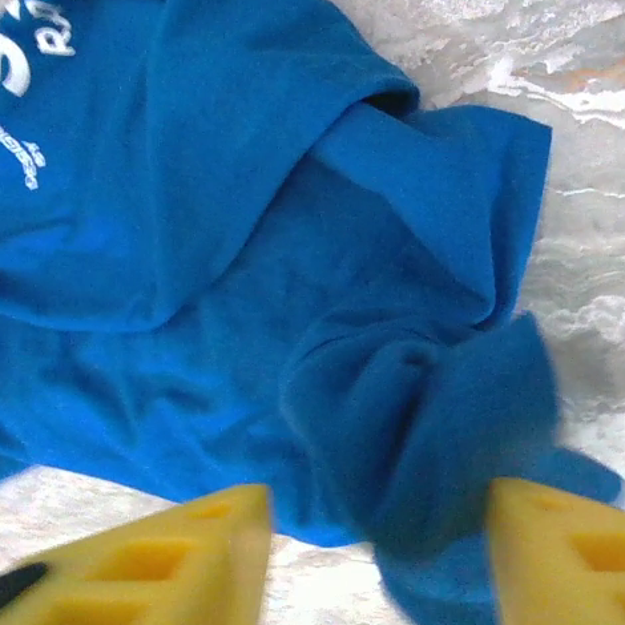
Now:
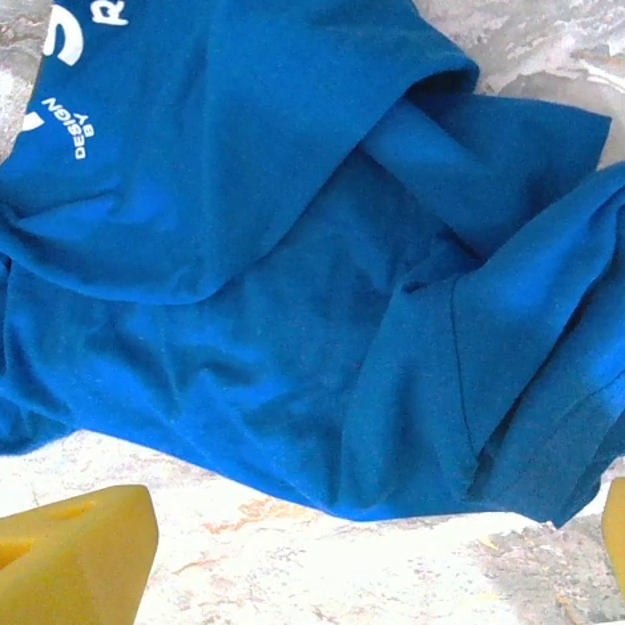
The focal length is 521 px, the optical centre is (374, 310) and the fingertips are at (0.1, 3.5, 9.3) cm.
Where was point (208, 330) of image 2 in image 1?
[164, 357]
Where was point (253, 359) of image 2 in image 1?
[211, 385]
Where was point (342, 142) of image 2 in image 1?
[282, 163]
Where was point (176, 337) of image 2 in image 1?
[132, 365]
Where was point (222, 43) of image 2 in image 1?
[162, 67]
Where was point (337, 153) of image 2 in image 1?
[278, 174]
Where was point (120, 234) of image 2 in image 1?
[72, 263]
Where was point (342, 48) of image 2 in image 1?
[279, 72]
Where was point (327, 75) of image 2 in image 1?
[265, 98]
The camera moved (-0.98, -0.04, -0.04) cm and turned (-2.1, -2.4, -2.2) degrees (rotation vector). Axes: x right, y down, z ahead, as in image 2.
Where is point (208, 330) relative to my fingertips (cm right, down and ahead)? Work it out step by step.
Same point in image 1: (164, 357)
Lens distortion: small
With the camera's turn undone = (164, 357) rotated by (2.1, 2.4, 2.2) degrees = (188, 330)
Disparity in x = 188 - 208 = -20 px
Pixels from centre = 188 - 374 = -186 px
Depth = (focal length * move right - pixels from centre * move ahead) / disparity = (521 * (-0.98) - (-186) * (-0.04)) / (-20) = (-510.58 - 7.44) / (-20) = -518.02 / (-20) = 25.9 cm
Right of the camera = (x - centre x) * depth / focal length = (208 - 374) * 25.9 / 521 = -8.3 cm
Down from the camera = (y - centre y) * depth / focal length = (330 - 310) * 25.9 / 521 = 1.0 cm
Offset = (right, down, depth) - fingertips = (-8.3, 1.0, 25.9) - (0.1, 3.5, 9.3) = (-8.4, -2.5, 16.6) cm
Between the fingers? no
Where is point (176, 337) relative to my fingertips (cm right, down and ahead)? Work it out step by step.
Same point in image 1: (132, 365)
Lens distortion: small
With the camera's turn undone = (132, 365) rotated by (2.1, 2.4, 2.2) degrees = (157, 336)
Disparity in x = 157 - 176 = -19 px
Pixels from centre = 157 - 374 = -217 px
Depth = (focal length * move right - pixels from centre * move ahead) / disparity = (521 * (-0.98) - (-217) * (-0.04)) / (-19) = (-510.58 - 8.68) / (-19) = -519.26 / (-19) = 27.3 cm
Right of the camera = (x - centre x) * depth / focal length = (176 - 374) * 27.3 / 521 = -10.4 cm
Down from the camera = (y - centre y) * depth / focal length = (337 - 310) * 27.3 / 521 = 1.4 cm
Offset = (right, down, depth) - fingertips = (-10.4, 1.4, 27.3) - (0.1, 3.5, 9.3) = (-10.5, -2.1, 18.0) cm
Between the fingers? no
